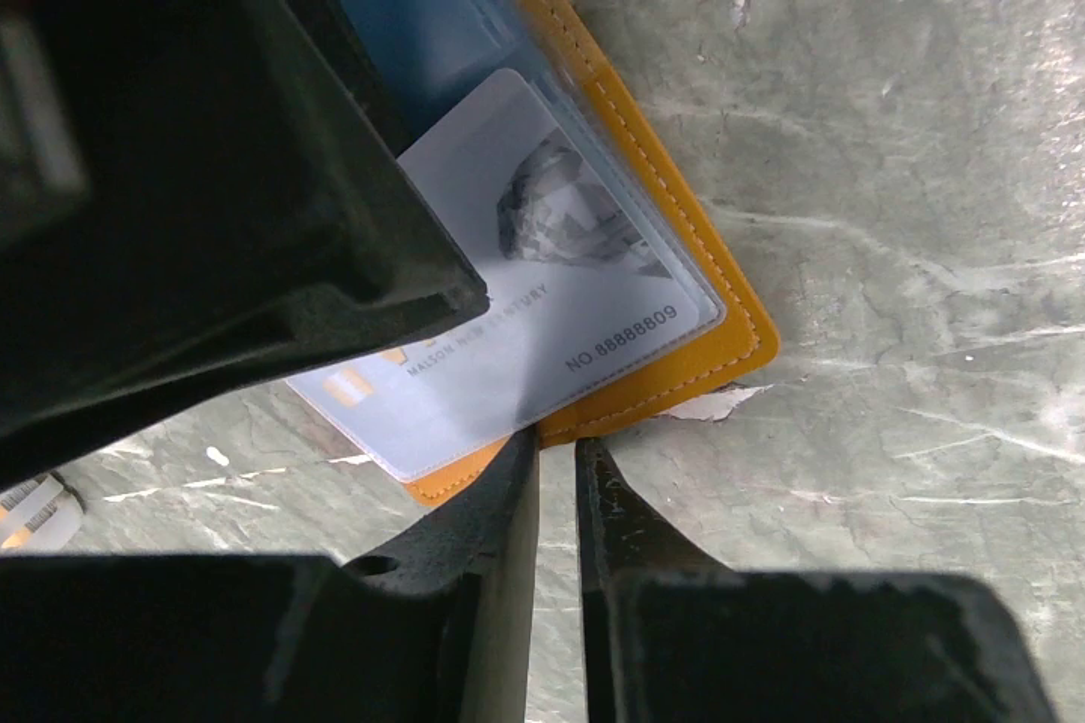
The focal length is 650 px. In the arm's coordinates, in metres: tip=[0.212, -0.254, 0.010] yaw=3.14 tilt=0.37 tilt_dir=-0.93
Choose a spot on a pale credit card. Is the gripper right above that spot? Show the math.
Pale credit card: pixel (599, 302)
Where the gripper would land: (563, 432)
Offset right in the image ≈ 0.010 m
Offset up in the image ≈ 0.041 m
Image right, in the arm's axes = (cos(yaw), sin(yaw)) = (cos(3.14), sin(3.14)) = (-1.000, 0.002)
Image up, in the arm's axes = (-sin(yaw), cos(yaw)) = (-0.002, -1.000)
Move = offset right * image right + offset up * image up = 0.010 * (-1.000, 0.002) + 0.041 * (-0.002, -1.000) = (-0.010, -0.041) m
Goal = tip + move = (0.212, -0.254) + (-0.010, -0.041) = (0.202, -0.295) m
Distance to move = sqrt((-0.010)^2 + (-0.041)^2) = 0.042 m
Lined up (within 0.02 m)? 0.042 >= 0.02, so no
